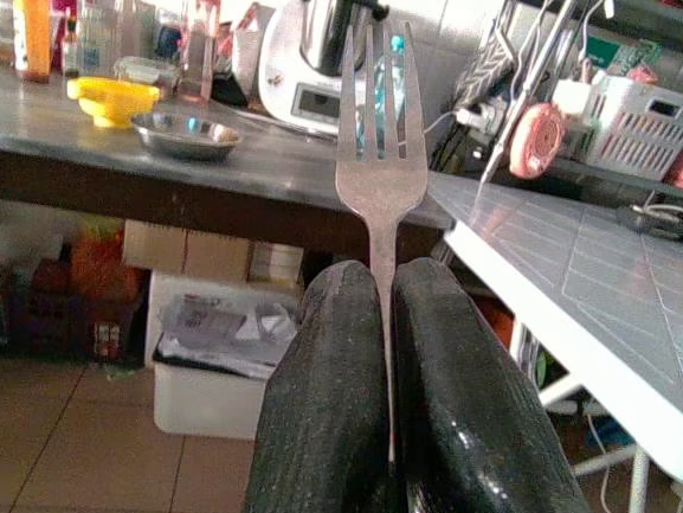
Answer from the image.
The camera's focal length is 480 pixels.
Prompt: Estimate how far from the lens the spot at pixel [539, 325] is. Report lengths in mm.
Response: Approx. 510 millimeters.

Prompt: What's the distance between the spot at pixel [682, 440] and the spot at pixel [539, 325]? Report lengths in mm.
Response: Approx. 174 millimeters.

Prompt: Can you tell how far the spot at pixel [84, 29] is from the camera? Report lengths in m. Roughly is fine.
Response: Approx. 0.95 meters.

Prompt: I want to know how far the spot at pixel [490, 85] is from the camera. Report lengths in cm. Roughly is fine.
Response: Approx. 113 centimeters.

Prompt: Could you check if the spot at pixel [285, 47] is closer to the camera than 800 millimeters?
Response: No.

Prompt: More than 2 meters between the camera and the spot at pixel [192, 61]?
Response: No.

